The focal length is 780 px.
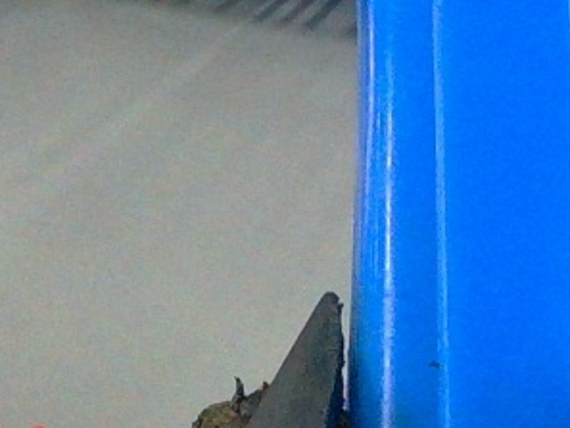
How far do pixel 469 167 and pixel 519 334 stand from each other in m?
0.017

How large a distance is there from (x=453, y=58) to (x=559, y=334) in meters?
0.030

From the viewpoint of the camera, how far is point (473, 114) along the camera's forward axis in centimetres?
7.8

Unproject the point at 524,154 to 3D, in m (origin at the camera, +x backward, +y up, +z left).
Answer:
(-0.075, 0.006, -0.024)

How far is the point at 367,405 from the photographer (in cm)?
8.2

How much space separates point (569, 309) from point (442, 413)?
0.015 meters

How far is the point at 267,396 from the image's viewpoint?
89mm

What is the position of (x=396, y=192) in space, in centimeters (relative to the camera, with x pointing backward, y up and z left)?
(-8.6, 0.2, -1.2)

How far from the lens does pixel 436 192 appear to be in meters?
0.084

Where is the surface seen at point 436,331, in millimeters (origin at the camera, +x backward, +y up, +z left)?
(-80, -12, -16)

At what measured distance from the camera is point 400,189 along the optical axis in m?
0.086

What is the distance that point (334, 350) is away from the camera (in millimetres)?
89

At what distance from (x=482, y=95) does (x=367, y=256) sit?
0.074 ft

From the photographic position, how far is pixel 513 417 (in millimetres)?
69

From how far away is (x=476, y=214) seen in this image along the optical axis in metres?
0.075

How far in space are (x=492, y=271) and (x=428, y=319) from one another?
10mm

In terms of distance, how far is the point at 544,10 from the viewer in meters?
0.079
